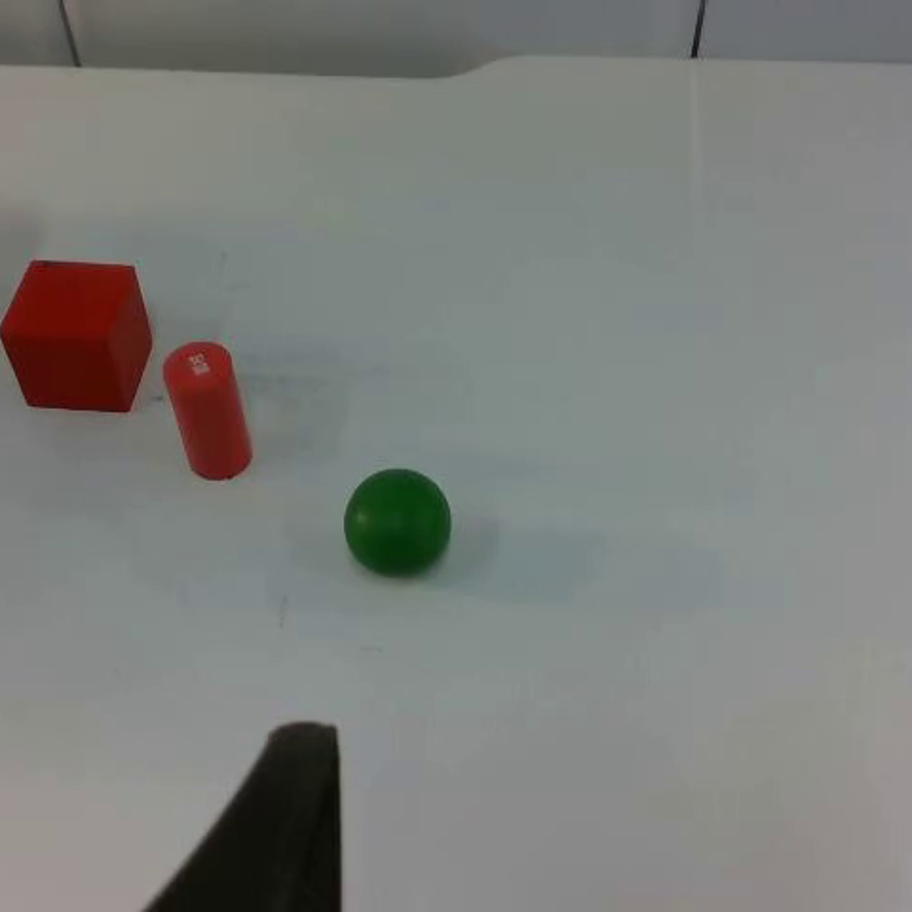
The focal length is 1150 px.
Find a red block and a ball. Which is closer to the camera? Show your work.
Red block: at (75, 327), depth ≈ 49.9 cm
Ball: at (396, 517), depth ≈ 44.4 cm
Depths: 44.4 < 49.9
Answer: ball
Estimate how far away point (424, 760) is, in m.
0.411
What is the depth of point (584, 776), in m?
0.404
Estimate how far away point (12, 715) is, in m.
0.432
